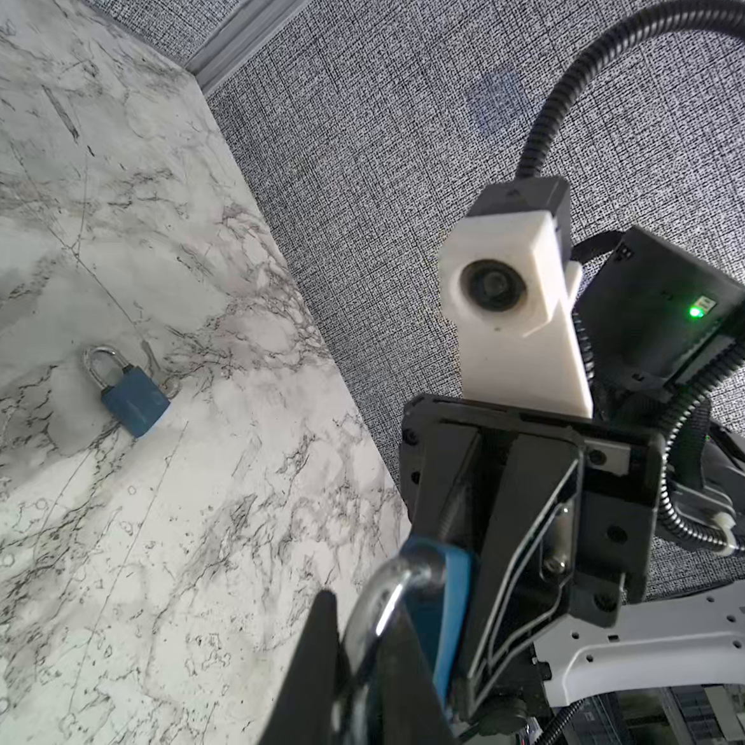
In the real world, how wide is the blue metal padlock located at (134, 399)?
=> about 3.2 centimeters
What's the real length of the blue metal padlock located at (134, 399), longest dimension?
=> about 6.3 centimeters
Camera distance of the blue metal padlock located at (134, 399)?
=> about 28.8 centimeters
